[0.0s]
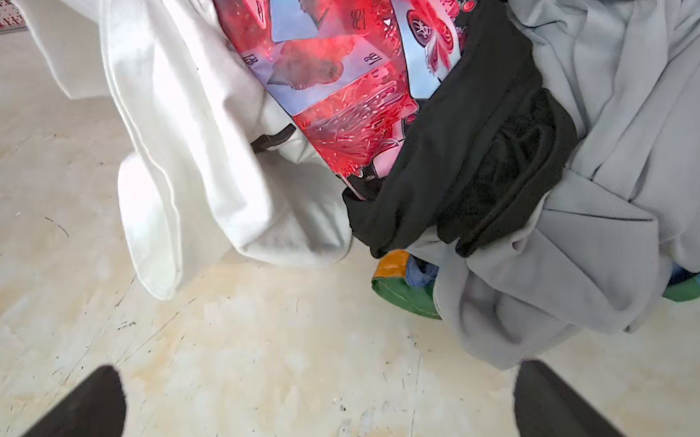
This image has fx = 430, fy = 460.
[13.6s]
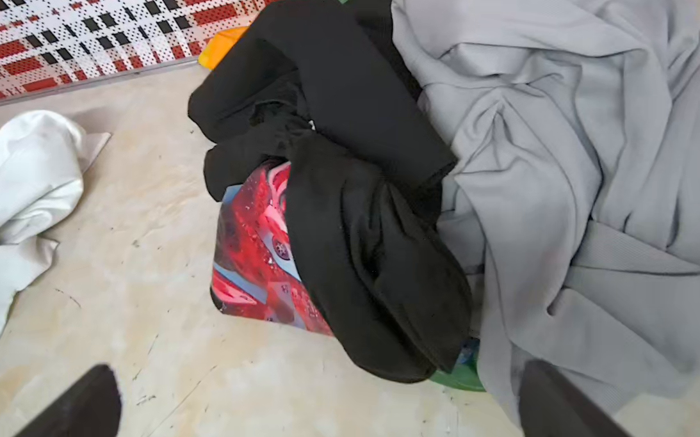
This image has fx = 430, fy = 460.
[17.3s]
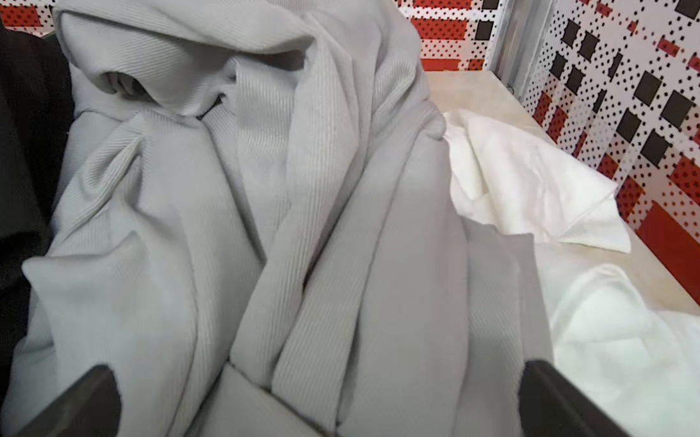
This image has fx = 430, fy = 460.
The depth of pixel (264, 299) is 11.8 centimetres.
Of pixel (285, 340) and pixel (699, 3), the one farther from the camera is pixel (699, 3).
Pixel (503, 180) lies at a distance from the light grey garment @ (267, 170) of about 13.5 centimetres.
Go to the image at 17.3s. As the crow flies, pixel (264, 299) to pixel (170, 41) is 9.4 centimetres.
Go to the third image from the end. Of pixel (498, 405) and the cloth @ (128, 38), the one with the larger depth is pixel (498, 405).
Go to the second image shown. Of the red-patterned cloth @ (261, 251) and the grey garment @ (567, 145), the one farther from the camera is the red-patterned cloth.
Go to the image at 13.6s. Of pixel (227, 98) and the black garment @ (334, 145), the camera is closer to the black garment @ (334, 145).
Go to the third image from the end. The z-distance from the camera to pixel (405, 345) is 32.1 centimetres.
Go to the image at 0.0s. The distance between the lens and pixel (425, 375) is 31.1 centimetres.
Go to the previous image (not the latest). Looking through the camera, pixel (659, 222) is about 23.5 centimetres away.
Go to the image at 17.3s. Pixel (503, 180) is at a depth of 22.2 centimetres.
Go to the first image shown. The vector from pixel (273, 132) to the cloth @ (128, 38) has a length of 8.5 centimetres.
